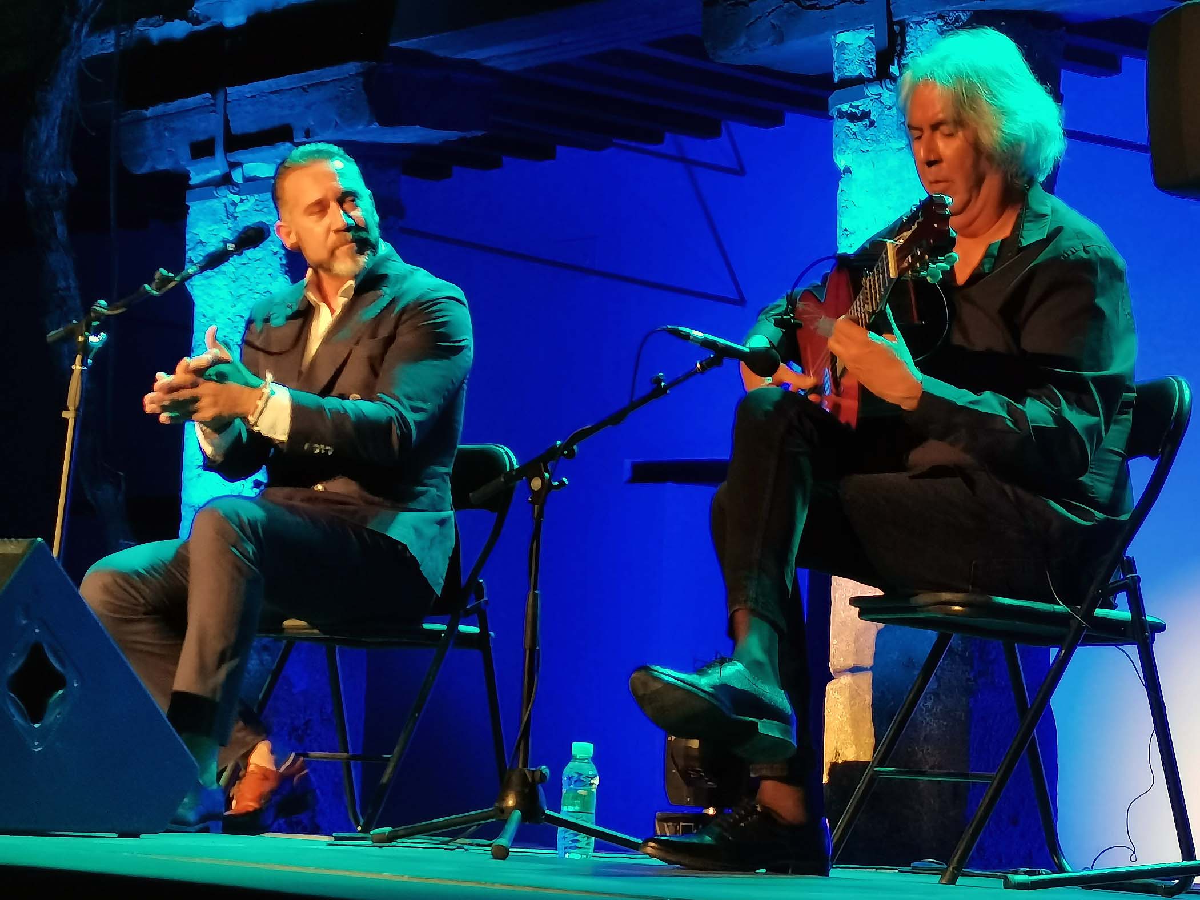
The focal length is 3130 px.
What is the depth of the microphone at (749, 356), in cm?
485.3
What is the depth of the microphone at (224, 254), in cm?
661.8
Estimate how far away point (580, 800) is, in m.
7.76
